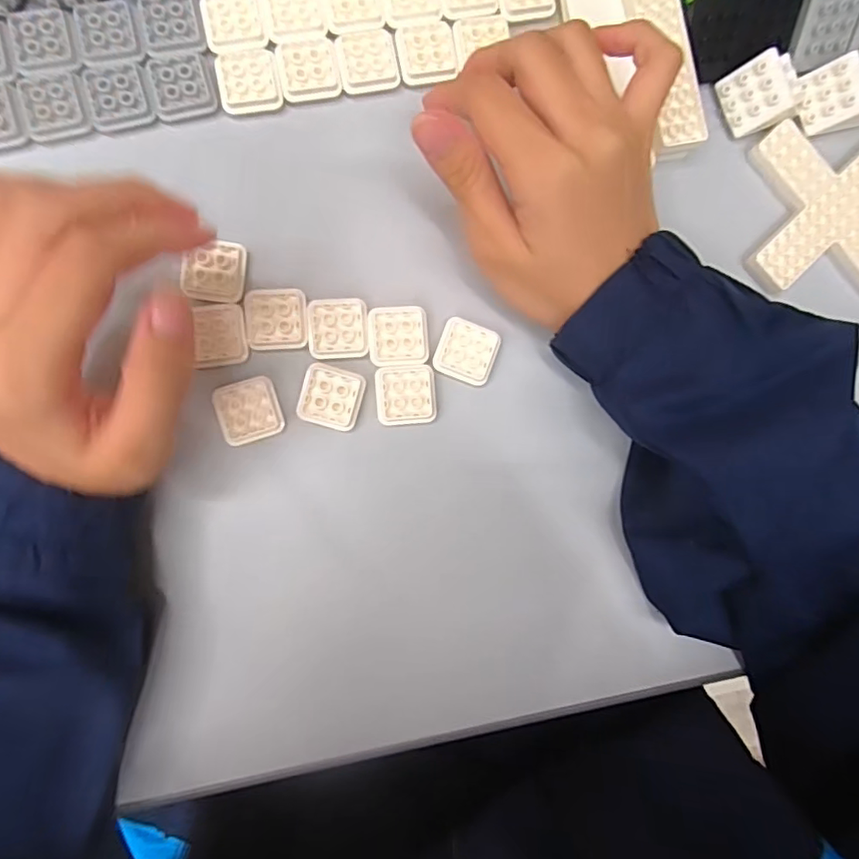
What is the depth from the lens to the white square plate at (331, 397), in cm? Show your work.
Edges: (301, 389), (360, 406)
Actual size across the line of sight ≈ 2.9 cm
Apparent size = √((360 − 301)² + (406 − 389)²) = 61 px
Focal length ≈ 540 px
Depth = focal length × actual size ÷ apparent size = 540 × 2.9 ÷ 61 = 25.7 cm
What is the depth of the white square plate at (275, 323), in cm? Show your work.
Edges: (244, 319), (306, 319)
Actual size across the line of sight ≈ 2.9 cm
Apparent size = 306 − 244 = 62 px
Depth = focal length × actual size ÷ apparent size = 540 × 2.9 ÷ 62 = 25.3 cm
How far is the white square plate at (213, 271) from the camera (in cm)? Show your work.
Edges: (180, 271), (246, 271)
Actual size across the line of sight ≈ 3.1 cm
Apparent size = 246 − 180 = 66 px
Depth = focal length × actual size ÷ apparent size = 540 × 3.1 ÷ 66 = 25.4 cm
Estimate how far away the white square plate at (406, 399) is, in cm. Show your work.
Edges: (375, 395), (436, 395)
Actual size across the line of sight ≈ 2.8 cm
Apparent size = 436 − 375 = 61 px
Depth = focal length × actual size ÷ apparent size = 540 × 2.8 ÷ 61 = 24.8 cm
